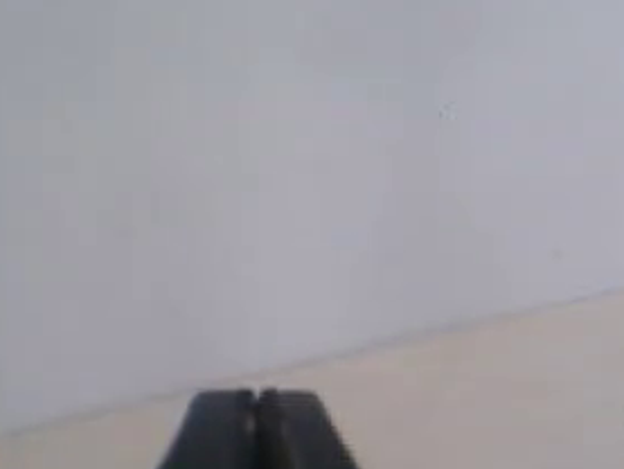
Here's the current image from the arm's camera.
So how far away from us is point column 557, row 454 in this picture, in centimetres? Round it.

Depth: 69cm.

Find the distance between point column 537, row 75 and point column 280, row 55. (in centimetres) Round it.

I'd say 20cm.

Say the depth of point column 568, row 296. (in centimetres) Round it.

Estimated at 87cm.

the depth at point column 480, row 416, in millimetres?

The camera is 735mm from point column 480, row 416.

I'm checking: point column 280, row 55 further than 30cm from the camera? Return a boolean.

true

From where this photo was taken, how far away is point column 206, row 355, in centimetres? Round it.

Around 77cm.

